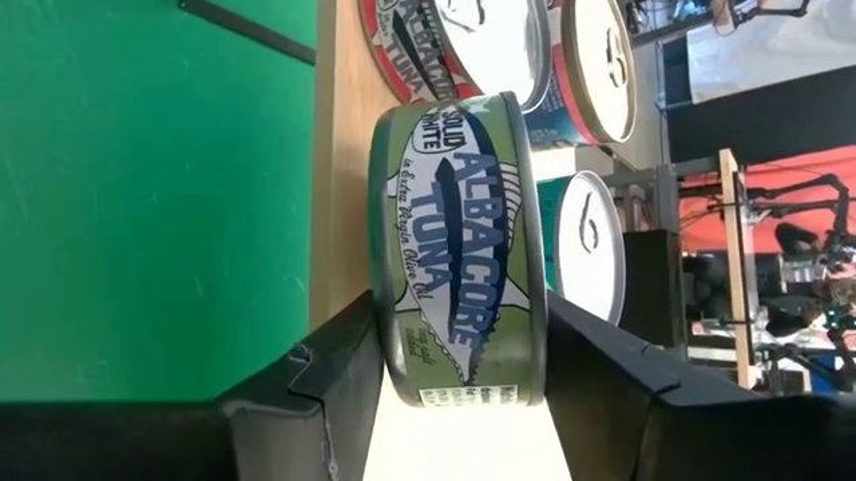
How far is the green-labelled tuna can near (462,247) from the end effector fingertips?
Roughly 2.7 centimeters.
